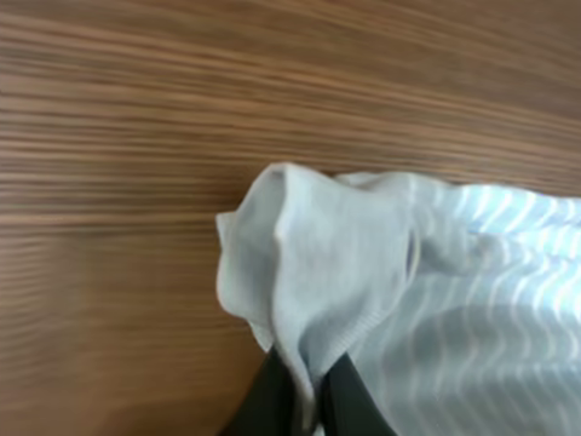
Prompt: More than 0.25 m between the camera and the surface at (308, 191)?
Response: No.

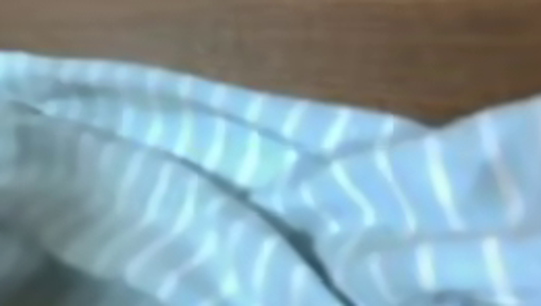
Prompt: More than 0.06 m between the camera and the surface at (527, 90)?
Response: Yes.

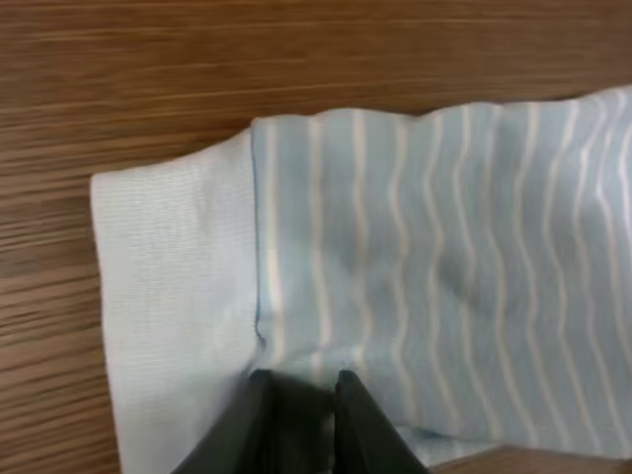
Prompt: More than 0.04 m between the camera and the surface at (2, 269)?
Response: Yes.

